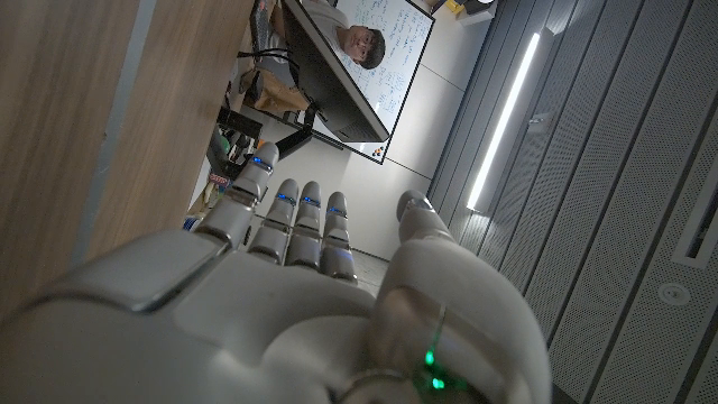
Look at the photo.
Along the viewing direction, how far away is the point at 514,182?
a) 7.39 m b) 1.66 m c) 15.59 m d) 3.50 m
Answer: b)
I'd like the distance from the camera to the point at 399,153.
a) 1.10 m b) 1.62 m c) 0.75 m d) 2.38 m
Answer: d)
The point at 447,161: more than 5 m from the lens or not?
a) Yes b) No
Answer: b)
Which one is closer to the lens, the point at 514,80 or the point at 461,156, in this image?
a) the point at 514,80 b) the point at 461,156
Answer: a)
Tell me the distance from the viewpoint to the point at 447,69.
a) 3.41 m b) 2.36 m c) 4.94 m d) 7.16 m
Answer: b)
How far does the point at 421,139 lie from the point of view of this shot?
a) 2.40 m b) 1.70 m c) 3.40 m d) 1.20 m
Answer: a)
What's the distance between the point at 514,182 and the point at 514,80?
a) 1.03 m b) 0.68 m
Answer: b)
